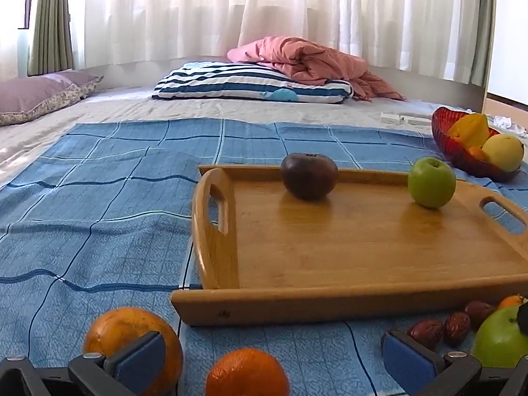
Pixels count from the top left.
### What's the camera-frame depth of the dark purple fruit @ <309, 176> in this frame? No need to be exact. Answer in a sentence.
Measured from the camera, the dark purple fruit @ <309, 176> is 37 cm away.

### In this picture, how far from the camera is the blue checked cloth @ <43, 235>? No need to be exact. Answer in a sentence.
The depth at the blue checked cloth @ <43, 235> is 30 cm.

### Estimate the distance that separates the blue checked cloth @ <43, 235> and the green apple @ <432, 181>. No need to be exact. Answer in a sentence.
The direct distance between the blue checked cloth @ <43, 235> and the green apple @ <432, 181> works out to 42 cm.

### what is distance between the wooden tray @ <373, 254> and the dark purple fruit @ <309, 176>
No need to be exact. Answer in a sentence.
The segment joining the wooden tray @ <373, 254> and the dark purple fruit @ <309, 176> has a length of 12 cm.

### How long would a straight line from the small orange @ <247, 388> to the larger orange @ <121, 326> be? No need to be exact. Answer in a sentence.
As the crow flies, the small orange @ <247, 388> to the larger orange @ <121, 326> is 7 cm.

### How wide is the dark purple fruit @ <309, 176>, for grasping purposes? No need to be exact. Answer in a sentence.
A grasp on the dark purple fruit @ <309, 176> requires a jaw opening of about 6 cm.

